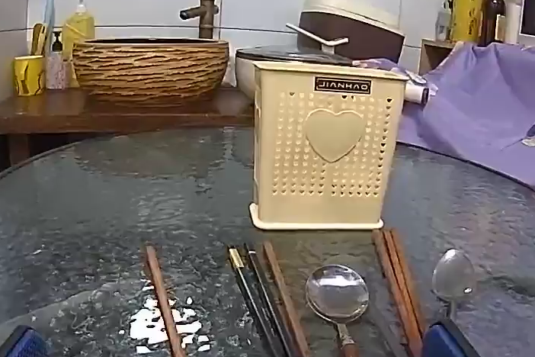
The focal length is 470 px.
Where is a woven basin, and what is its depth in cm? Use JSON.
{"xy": [149, 68], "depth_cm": 96.3}
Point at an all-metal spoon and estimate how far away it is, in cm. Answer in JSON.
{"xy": [453, 277], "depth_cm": 34.9}
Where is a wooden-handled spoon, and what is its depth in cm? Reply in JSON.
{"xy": [347, 342], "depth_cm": 28.3}
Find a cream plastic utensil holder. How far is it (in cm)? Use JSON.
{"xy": [328, 144], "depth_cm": 42.8}
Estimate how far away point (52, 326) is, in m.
0.293
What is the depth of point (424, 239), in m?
0.450
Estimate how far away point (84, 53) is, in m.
0.983
